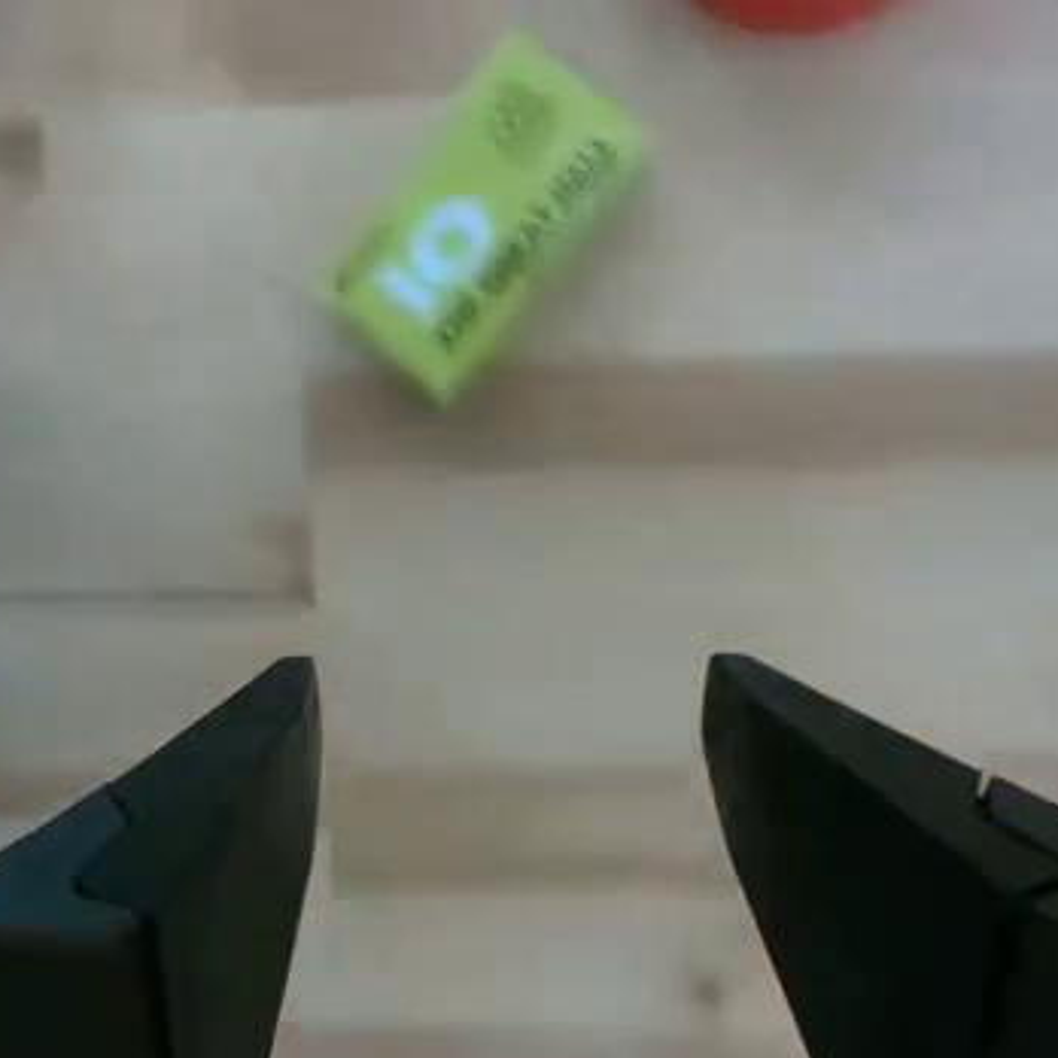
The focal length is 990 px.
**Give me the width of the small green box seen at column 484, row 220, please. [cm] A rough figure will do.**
3 cm

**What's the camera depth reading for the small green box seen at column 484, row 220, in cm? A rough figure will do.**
16 cm

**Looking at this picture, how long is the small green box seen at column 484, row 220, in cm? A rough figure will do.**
5 cm

